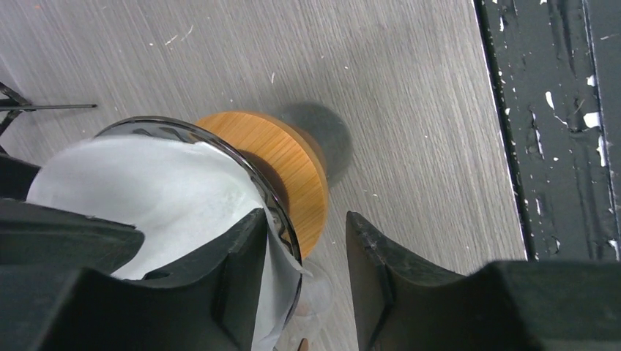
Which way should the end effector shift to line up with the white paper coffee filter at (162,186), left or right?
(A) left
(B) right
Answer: A
